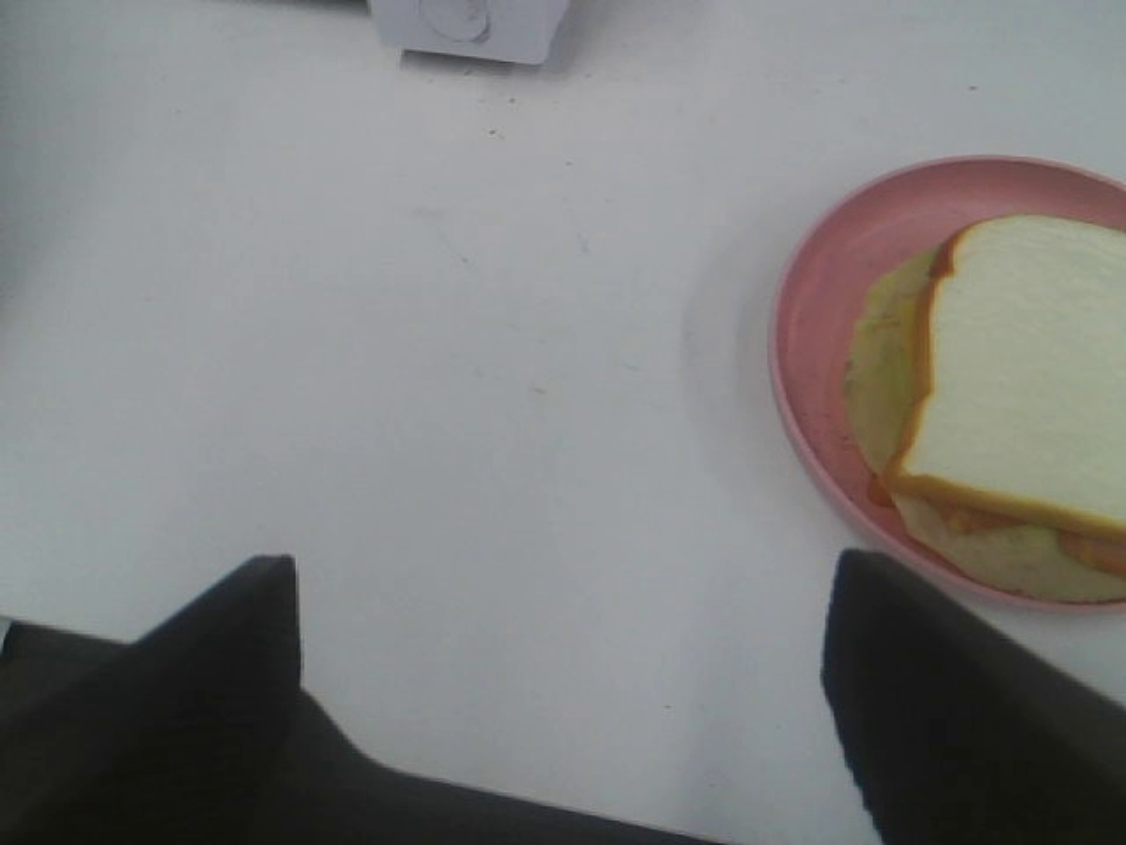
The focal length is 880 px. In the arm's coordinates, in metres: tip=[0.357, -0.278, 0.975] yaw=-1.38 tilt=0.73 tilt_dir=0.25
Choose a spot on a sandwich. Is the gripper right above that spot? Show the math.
Sandwich: pixel (1030, 370)
Where the gripper would land: (580, 687)
Error right in the image ≈ 0.175 m
Error up in the image ≈ 0.113 m
Image right, in the arm's axes = (cos(yaw), sin(yaw)) = (cos(-1.38), sin(-1.38)) = (0.190, -0.982)
Image up, in the arm's axes = (-sin(yaw), cos(yaw)) = (0.982, 0.190)
Move = error right * image right + error up * image up = 0.175 * (0.190, -0.982) + 0.113 * (0.982, 0.190) = (0.144, -0.150) m
Goal = tip + move = (0.357, -0.278) + (0.144, -0.150) = (0.501, -0.428) m
Distance to move = sqrt(0.144^2 + (-0.150)^2) = 0.208 m
Lined up (within 0.02 m)? 0.208 >= 0.02, so no
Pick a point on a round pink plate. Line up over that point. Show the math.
Round pink plate: pixel (808, 335)
Where the gripper would land: (580, 687)
Error right in the image ≈ 0.106 m
Error up in the image ≈ 0.152 m
Image right, in the arm's axes = (cos(yaw), sin(yaw)) = (cos(-1.38), sin(-1.38)) = (0.190, -0.982)
Image up, in the arm's axes = (-sin(yaw), cos(yaw)) = (0.982, 0.190)
Move = error right * image right + error up * image up = 0.106 * (0.190, -0.982) + 0.152 * (0.982, 0.190) = (0.169, -0.075) m
Goal = tip + move = (0.357, -0.278) + (0.169, -0.075) = (0.526, -0.353) m
Distance to move = sqrt(0.169^2 + (-0.075)^2) = 0.185 m
Lined up before the move (within 0.02 m)? 0.185 >= 0.02, so no
